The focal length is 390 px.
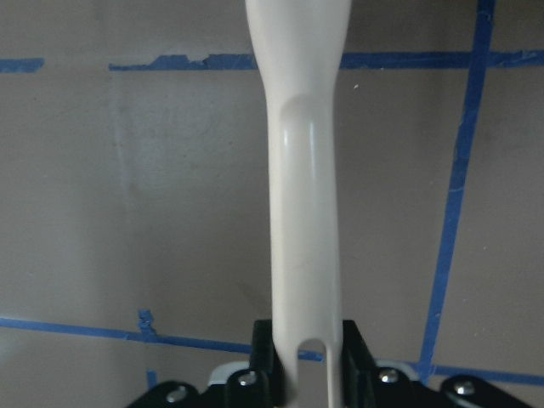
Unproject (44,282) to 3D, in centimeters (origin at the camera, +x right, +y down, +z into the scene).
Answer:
(-21.1, 7.1, 36.1)

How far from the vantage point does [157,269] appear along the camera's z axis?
1.102 feet

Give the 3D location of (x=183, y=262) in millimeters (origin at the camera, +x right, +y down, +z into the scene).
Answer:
(-76, 47, 329)

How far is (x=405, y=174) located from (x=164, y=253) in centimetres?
20.1

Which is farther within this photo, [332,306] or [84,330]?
[84,330]

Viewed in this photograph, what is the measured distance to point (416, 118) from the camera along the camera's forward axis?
0.262 m

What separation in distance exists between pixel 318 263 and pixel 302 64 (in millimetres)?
70

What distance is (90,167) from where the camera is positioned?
0.313 m

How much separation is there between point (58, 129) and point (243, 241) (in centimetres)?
16.9

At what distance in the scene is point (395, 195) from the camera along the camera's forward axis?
282 millimetres

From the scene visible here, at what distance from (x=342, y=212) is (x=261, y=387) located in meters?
0.196

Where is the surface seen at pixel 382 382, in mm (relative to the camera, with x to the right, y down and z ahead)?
(30, 49, 110)

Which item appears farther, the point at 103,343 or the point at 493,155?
the point at 103,343

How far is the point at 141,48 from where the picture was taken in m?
0.276

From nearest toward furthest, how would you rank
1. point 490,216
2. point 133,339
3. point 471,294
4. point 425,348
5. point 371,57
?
point 371,57 → point 490,216 → point 471,294 → point 425,348 → point 133,339

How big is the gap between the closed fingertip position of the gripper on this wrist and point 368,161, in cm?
15.6

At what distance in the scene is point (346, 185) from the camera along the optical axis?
285 mm

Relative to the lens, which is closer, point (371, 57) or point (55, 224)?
point (371, 57)

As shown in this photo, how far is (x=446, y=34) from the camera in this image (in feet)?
0.796

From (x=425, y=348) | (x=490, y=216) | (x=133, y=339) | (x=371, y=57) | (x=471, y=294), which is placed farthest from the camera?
(x=133, y=339)

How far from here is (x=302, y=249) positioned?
137 mm

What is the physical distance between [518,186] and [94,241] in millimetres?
329

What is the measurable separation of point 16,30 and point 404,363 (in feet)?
1.297

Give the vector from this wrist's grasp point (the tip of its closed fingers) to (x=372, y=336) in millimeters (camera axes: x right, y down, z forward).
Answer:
(68, 50, 163)

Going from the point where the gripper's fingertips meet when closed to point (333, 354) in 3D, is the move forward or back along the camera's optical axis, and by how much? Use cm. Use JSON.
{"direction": "back", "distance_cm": 2.3}

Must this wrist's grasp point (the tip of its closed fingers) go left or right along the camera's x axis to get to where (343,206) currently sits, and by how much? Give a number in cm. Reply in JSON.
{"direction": "right", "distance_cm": 3.9}

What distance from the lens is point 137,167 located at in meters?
0.307
